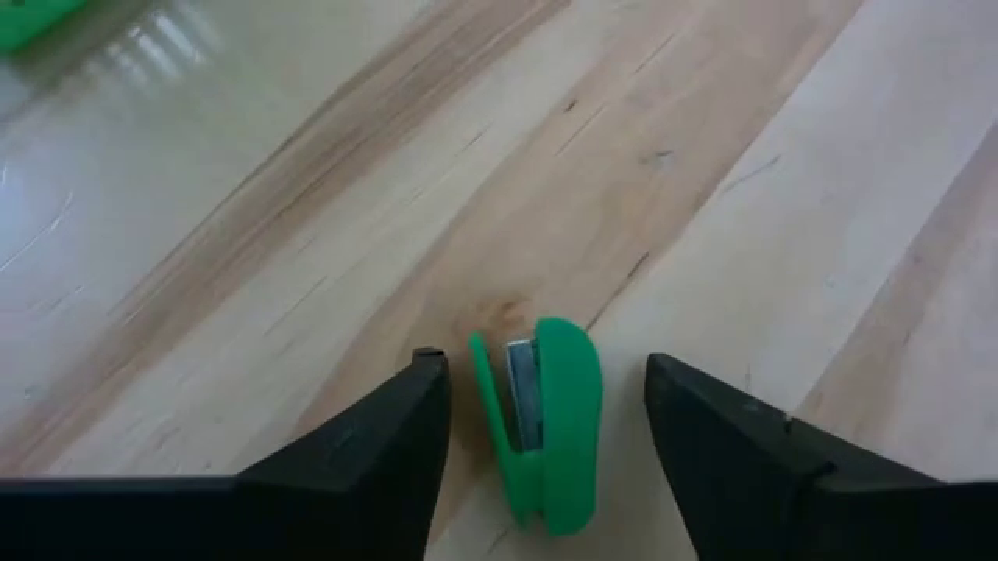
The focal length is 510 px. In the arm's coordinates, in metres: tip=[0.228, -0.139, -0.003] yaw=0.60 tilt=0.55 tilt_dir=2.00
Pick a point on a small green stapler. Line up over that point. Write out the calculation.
Small green stapler: at (546, 421)
Spot straight below the gripper: (550, 373)
Error right in the image ≈ -0.002 m
Error up in the image ≈ -0.010 m
Image right, in the arm's axes = (cos(yaw), sin(yaw)) = (cos(0.60), sin(0.60)) = (0.825, 0.565)
Image up, in the arm's axes = (-sin(yaw), cos(yaw)) = (-0.565, 0.825)
Move = error right · image right + error up · image up = -0.002 · (0.825, 0.565) + (-0.010) · (-0.565, 0.825) = (0.004, -0.009) m
New position = tip + move = (0.228, -0.139) + (0.004, -0.009) = (0.232, -0.148) m
Length of the move = √(0.004² + (-0.009)²) = 0.010 m
Already lined up (within 0.02 m)? 0.010 < 0.02, so yes
